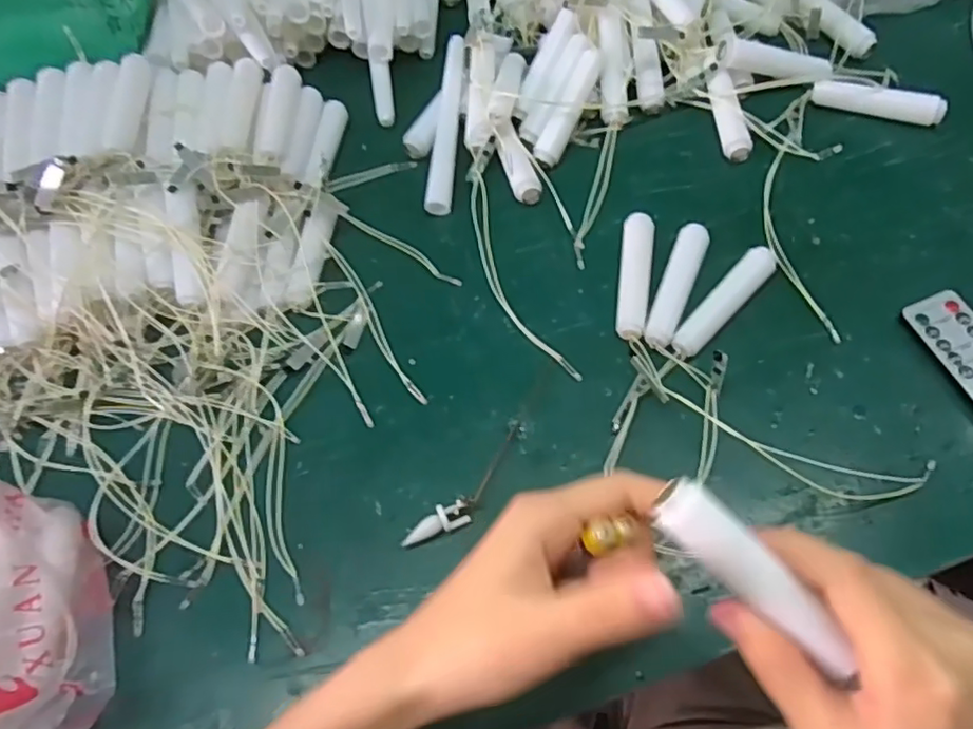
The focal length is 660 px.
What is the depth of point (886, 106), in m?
0.472
